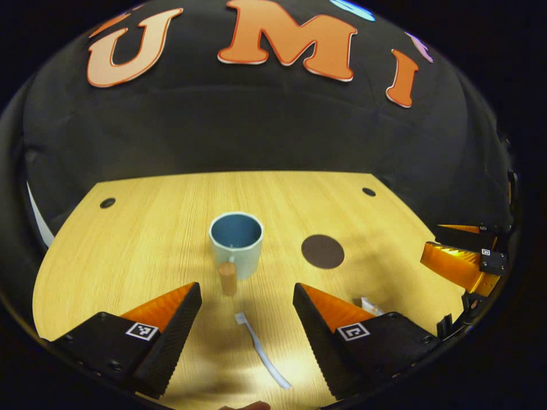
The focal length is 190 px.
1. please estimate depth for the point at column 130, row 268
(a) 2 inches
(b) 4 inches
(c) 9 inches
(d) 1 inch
(c)
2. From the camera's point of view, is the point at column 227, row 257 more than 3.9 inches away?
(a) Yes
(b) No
(a)
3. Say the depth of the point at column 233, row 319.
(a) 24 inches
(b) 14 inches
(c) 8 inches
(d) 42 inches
(c)
